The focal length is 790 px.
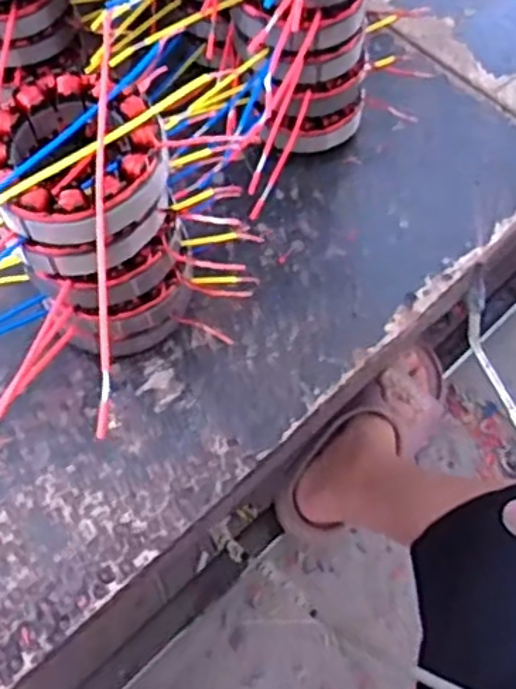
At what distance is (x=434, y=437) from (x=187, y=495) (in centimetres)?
66.1

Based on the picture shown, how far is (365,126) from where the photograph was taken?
57.8 centimetres

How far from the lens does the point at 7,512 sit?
43.9cm

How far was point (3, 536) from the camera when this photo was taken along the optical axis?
0.433 metres

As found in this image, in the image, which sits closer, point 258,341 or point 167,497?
point 167,497

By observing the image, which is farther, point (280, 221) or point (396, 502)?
point (396, 502)

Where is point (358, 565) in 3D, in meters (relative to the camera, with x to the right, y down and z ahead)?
(0.118, 0.257, 0.966)

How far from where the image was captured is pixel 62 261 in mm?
380

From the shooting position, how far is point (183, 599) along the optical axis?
2.662ft

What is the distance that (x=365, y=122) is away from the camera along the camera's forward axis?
579mm

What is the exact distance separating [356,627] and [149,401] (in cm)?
57.9

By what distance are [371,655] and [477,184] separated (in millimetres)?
592

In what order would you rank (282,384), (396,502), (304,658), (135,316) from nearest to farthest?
(135,316) < (282,384) < (396,502) < (304,658)

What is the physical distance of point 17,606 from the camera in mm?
417

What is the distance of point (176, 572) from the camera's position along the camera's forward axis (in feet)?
3.110

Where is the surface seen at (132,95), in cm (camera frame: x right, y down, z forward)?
(-6.1, -12.0, 37.1)

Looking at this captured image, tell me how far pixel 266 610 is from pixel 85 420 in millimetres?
559

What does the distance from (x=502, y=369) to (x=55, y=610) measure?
82.4 cm

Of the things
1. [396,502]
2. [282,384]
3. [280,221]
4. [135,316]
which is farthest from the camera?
[396,502]

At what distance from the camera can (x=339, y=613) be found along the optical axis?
94.9 cm

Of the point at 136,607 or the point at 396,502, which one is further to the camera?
the point at 136,607

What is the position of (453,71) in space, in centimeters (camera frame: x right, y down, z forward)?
(15.4, -21.4, 60.3)

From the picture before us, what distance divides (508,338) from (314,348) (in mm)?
692
